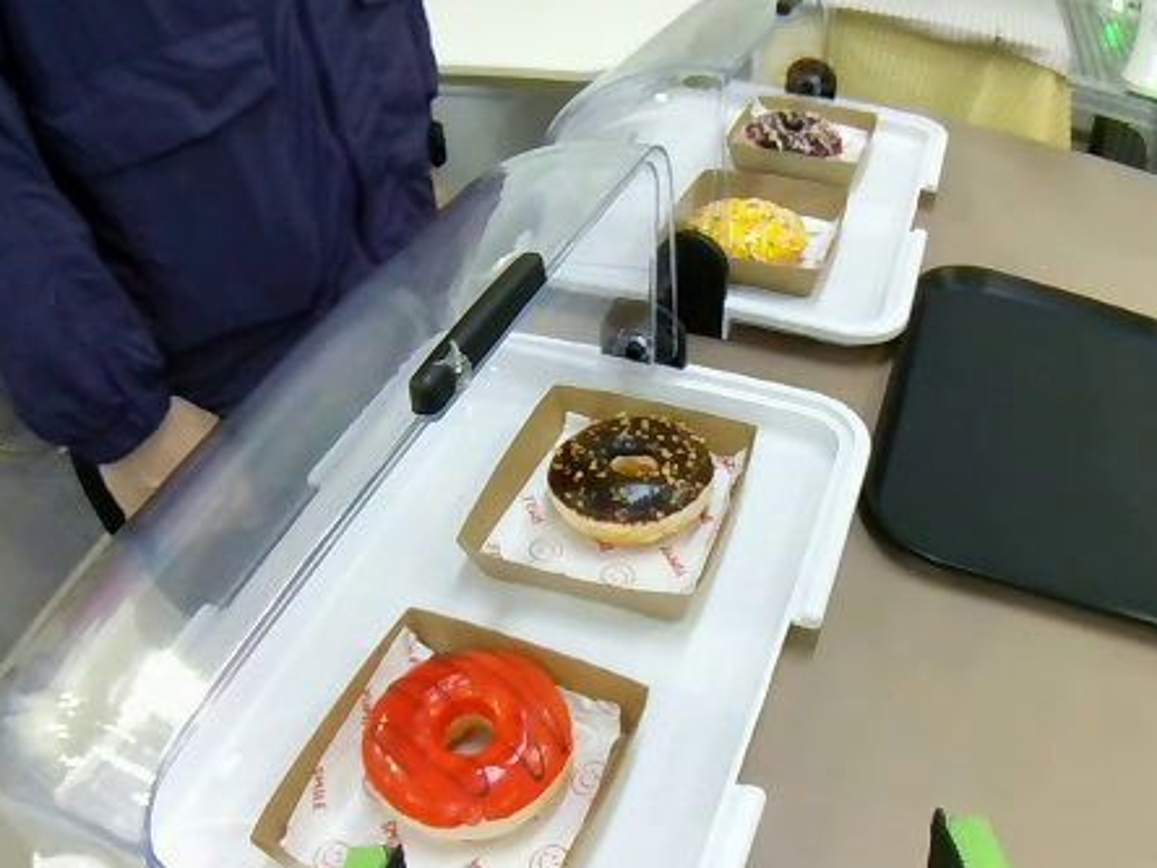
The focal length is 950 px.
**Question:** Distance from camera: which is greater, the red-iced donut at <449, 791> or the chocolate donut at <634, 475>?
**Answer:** The chocolate donut

